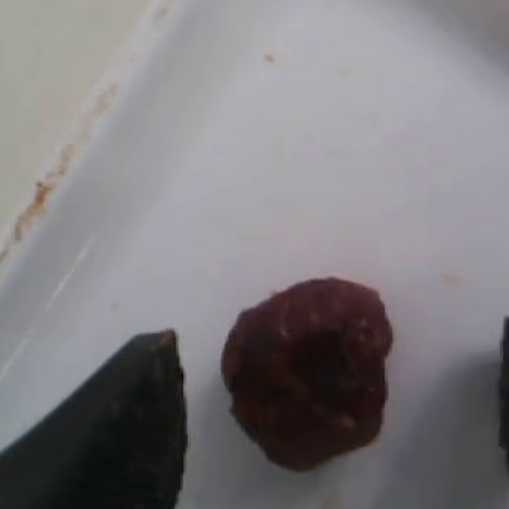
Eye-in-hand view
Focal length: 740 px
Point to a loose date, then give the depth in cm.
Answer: <306, 373>, 12 cm
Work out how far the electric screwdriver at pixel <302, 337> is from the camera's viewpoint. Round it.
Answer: I'd need a view that shows the electric screwdriver, and this one doesn't.
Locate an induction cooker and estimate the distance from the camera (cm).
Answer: There isn't an induction cooker in this view.
